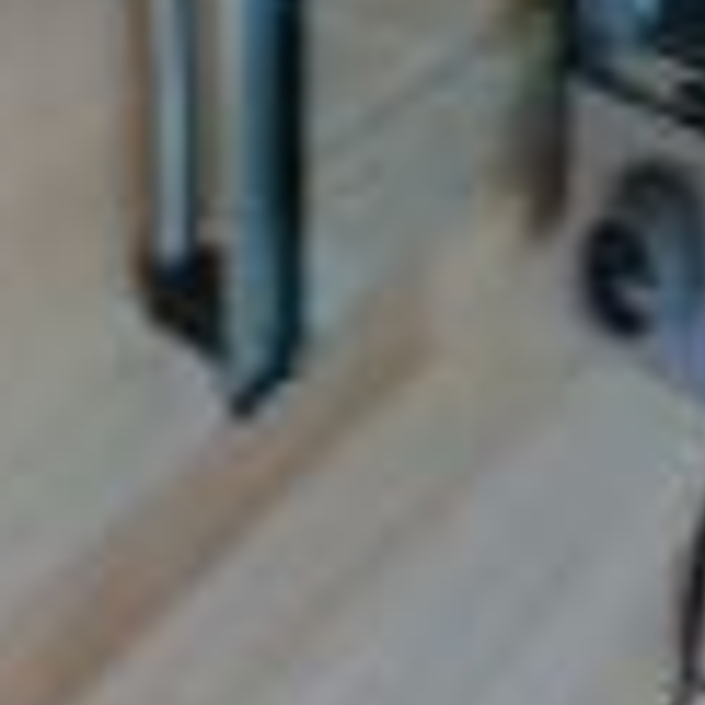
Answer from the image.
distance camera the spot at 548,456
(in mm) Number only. 591
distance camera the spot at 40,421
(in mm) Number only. 372
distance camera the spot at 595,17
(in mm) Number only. 475
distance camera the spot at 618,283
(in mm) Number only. 467
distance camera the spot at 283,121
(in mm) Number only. 363
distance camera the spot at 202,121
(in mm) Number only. 366
